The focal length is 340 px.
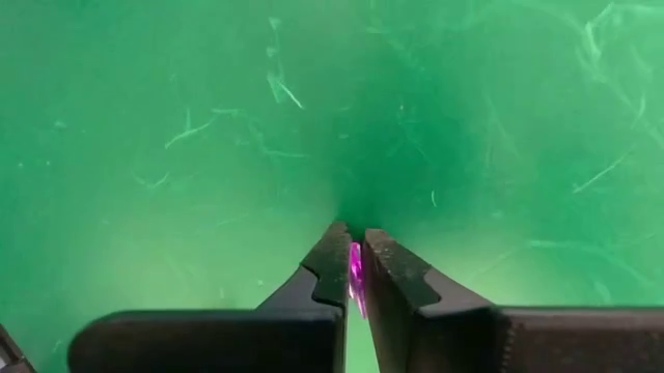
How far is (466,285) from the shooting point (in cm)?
10.6

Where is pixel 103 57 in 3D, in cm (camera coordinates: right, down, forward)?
(-7.6, -4.2, 11.2)

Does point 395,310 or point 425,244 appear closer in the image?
point 395,310

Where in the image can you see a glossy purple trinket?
(356, 273)

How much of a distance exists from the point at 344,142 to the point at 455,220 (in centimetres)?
4.1

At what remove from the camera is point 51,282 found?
0.146 metres

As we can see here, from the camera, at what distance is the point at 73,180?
0.128 meters

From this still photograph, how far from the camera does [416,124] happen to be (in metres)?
0.097

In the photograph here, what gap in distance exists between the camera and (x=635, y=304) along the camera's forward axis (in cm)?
9.7

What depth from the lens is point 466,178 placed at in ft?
0.320

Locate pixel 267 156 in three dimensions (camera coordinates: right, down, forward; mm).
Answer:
(-20, -9, 109)

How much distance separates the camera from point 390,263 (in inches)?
3.01

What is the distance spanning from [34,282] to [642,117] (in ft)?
0.743

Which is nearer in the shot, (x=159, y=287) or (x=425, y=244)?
(x=425, y=244)

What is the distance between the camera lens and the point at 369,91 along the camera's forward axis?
0.317 feet

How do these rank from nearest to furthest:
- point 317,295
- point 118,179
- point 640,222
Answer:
1. point 317,295
2. point 640,222
3. point 118,179

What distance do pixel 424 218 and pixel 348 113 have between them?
39 mm

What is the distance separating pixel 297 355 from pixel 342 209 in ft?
0.243
